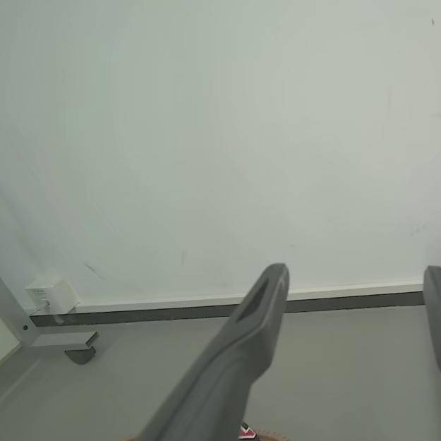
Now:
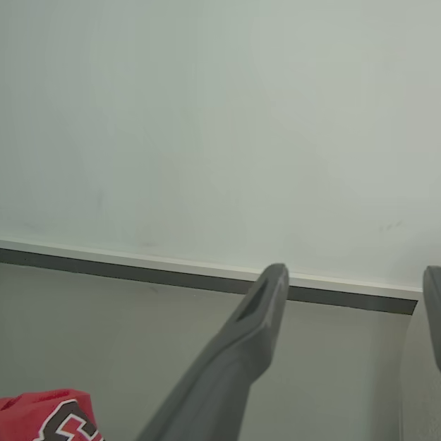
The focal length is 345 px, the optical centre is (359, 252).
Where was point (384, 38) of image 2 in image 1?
[378, 84]
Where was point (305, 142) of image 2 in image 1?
[333, 177]
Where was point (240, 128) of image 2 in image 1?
[280, 178]
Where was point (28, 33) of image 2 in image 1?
[111, 142]
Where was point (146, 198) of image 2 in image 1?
[217, 248]
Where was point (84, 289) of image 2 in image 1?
[180, 331]
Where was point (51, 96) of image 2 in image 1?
[134, 185]
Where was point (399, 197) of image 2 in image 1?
[418, 204]
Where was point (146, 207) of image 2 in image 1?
[218, 256]
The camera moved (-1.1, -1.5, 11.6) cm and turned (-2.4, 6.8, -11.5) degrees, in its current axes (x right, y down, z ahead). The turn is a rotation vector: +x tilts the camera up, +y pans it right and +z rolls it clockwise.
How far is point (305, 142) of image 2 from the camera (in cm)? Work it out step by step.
Same point in image 1: (333, 177)
Lens distortion: small
Corrected for the turn = (333, 177) rotated by (2.4, -6.8, 11.5) degrees = (308, 153)
Disparity in y = 153 − 142 = 11 px
Pixels from centre = 153 − 252 = -99 px
Depth = (focal length × move down − pixels from centre × move ahead) ÷ disparity = (345 × (-1.5) − (-99) × 11.6) ÷ 11 = (-517.5 − (-1148.4)) ÷ 11 = 630.9 ÷ 11 = 57.4 cm
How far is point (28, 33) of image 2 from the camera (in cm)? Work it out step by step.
Same point in image 1: (111, 142)
Lens distortion: too large to triangulate
Depth by eye ≈ 49.8 cm
